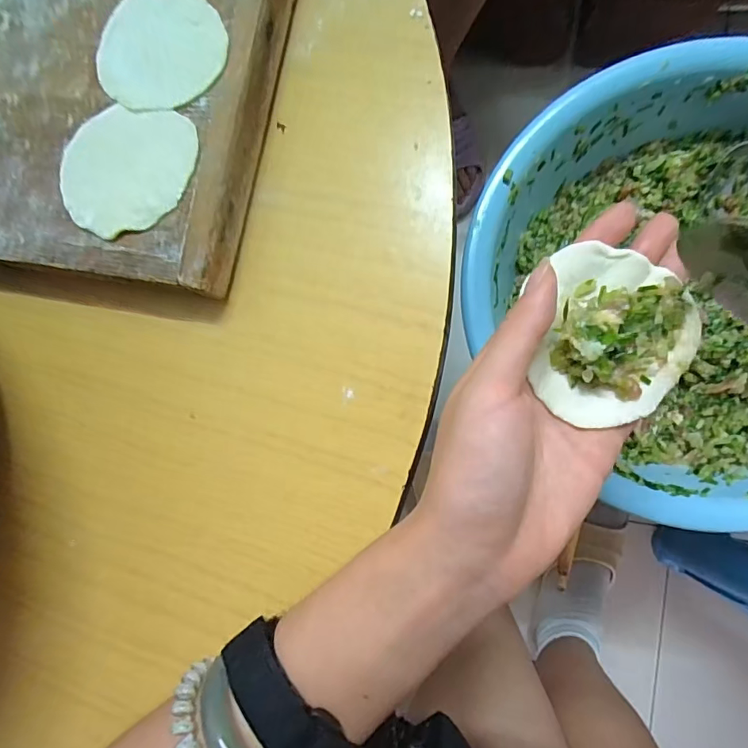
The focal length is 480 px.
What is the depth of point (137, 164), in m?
0.247
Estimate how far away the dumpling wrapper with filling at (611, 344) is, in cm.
20.3
